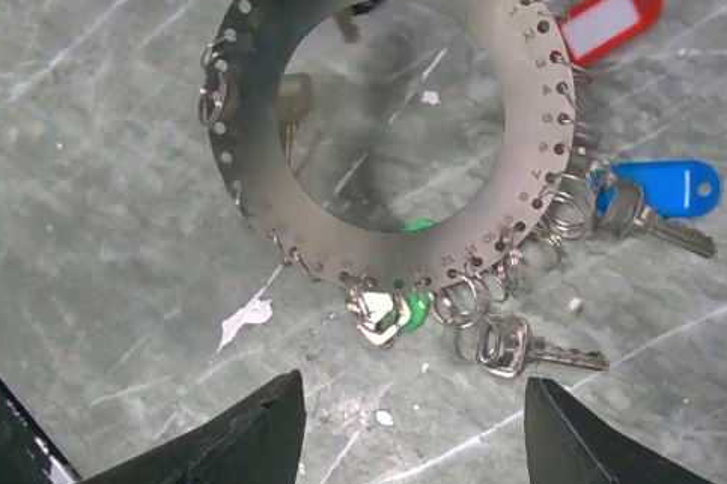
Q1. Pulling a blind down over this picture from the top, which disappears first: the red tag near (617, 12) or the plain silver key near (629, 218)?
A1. the red tag

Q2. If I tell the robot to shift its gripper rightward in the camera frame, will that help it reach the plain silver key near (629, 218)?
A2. yes

